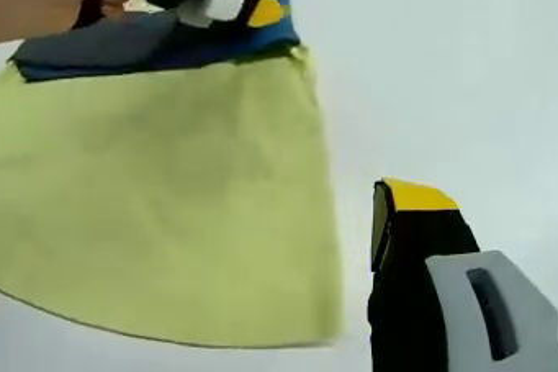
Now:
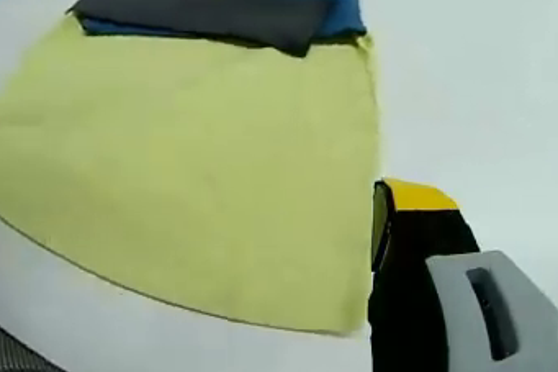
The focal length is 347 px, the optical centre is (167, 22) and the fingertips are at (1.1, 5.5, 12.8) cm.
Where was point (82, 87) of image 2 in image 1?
[26, 132]
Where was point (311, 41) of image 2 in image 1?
[247, 59]
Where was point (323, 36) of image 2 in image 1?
[257, 52]
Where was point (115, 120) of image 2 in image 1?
[60, 161]
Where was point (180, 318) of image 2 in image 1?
[148, 349]
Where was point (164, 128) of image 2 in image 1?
[108, 163]
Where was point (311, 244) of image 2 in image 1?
[266, 262]
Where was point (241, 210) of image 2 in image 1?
[190, 235]
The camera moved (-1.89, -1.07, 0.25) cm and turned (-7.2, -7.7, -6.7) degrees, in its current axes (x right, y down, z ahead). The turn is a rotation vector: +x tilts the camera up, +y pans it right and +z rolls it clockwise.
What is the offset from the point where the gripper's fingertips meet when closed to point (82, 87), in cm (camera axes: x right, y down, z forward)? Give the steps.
Match in image 1: (26, 132)
Lens distortion: too large to triangulate
Depth ≈ 31.5 cm
Right of the camera ≈ -8.0 cm
Down from the camera ≈ 6.2 cm
From the fingertips = (right, down, depth) - fingertips = (-8.0, 6.2, 31.5) - (1.1, 5.5, 12.8) = (-9.1, 0.7, 18.7) cm
Between the fingers? no
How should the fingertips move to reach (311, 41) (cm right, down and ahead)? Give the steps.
Match in image 1: (247, 59)
Lens distortion: too large to triangulate
Depth ≈ 29.7 cm
Right of the camera ≈ 13.2 cm
Down from the camera ≈ 1.8 cm
From the fingertips = (right, down, depth) - fingertips = (13.2, 1.8, 29.7) - (1.1, 5.5, 12.8) = (12.1, -3.7, 16.9) cm
Between the fingers? no
